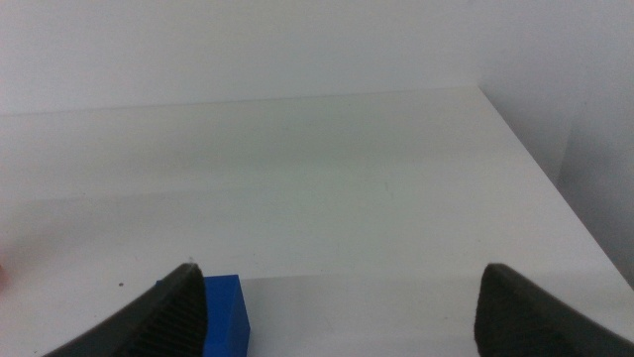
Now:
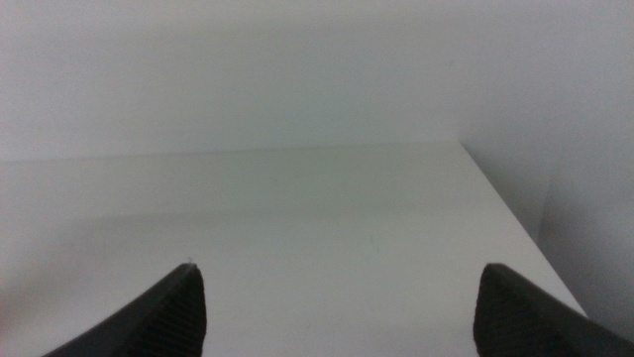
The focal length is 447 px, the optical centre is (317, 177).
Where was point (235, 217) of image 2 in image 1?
[248, 170]
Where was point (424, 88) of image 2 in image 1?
[441, 29]
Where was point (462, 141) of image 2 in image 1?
[481, 85]
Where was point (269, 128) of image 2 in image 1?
[280, 78]
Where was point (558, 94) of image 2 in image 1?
[584, 31]
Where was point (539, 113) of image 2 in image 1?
[563, 52]
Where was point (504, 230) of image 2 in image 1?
[525, 175]
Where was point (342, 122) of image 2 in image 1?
[354, 69]
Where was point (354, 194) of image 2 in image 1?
[368, 143]
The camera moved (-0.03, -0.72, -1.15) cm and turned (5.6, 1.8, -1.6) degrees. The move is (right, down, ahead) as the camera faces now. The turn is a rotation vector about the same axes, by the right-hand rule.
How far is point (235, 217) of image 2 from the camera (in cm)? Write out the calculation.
Match in image 1: (248, 170)
Lens distortion: small
Corrected for the turn = (248, 170) rotated by (-5.6, -1.8, 1.6) degrees = (233, 212)
Disparity in y = 212 - 217 = -5 px, too small to triangulate
Depth ≈ 49.8 cm
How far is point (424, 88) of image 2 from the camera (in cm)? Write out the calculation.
Match in image 1: (441, 29)
Lens distortion: small
Corrected for the turn = (441, 29) rotated by (-5.6, -1.8, 1.6) degrees = (426, 80)
Disparity in y = 80 - 88 = -8 px, too small to triangulate
Depth ≈ 61.0 cm
